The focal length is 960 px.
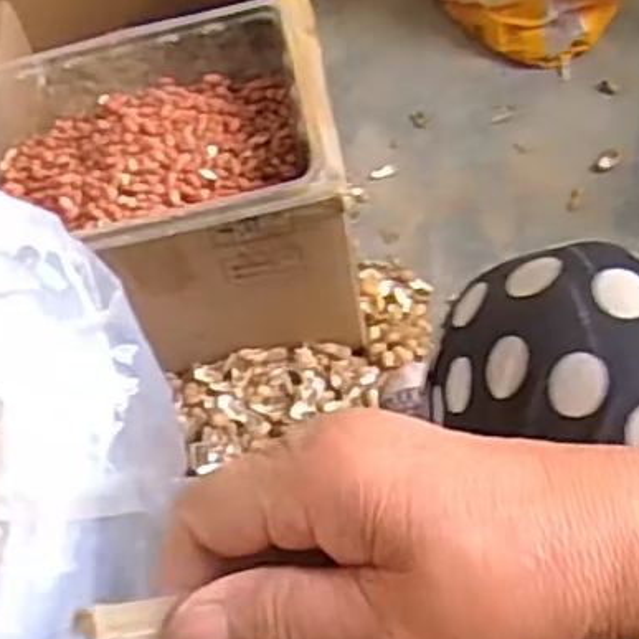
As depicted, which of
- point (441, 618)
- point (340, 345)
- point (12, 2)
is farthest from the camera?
point (12, 2)

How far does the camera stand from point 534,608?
22.9 cm

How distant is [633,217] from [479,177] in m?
0.18

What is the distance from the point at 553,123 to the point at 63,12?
22.33 inches

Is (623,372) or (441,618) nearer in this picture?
(441,618)

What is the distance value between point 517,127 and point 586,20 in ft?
0.61

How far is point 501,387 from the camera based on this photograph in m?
0.40

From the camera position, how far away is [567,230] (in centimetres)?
106.2

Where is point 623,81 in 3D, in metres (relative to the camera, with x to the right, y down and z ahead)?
(0.370, -0.290, 1.143)

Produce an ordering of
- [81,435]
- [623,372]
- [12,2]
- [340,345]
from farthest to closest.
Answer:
[12,2]
[340,345]
[81,435]
[623,372]

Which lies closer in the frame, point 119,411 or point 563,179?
point 119,411

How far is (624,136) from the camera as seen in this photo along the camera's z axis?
111.3 centimetres

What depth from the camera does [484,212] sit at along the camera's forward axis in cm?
107.9

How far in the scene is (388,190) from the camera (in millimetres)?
1102

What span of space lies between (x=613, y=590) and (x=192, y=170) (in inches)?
25.02

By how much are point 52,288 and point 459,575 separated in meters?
0.41

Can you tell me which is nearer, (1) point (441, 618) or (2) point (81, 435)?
(1) point (441, 618)

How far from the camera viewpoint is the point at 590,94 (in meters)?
1.15

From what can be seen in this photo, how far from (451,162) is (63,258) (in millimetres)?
627

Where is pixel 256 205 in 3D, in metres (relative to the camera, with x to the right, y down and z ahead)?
(-0.048, -0.087, 0.732)

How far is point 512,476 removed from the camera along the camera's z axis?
0.790 feet

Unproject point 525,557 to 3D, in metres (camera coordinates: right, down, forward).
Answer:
(0.049, 0.057, 0.227)

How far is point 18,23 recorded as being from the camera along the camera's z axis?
3.407ft
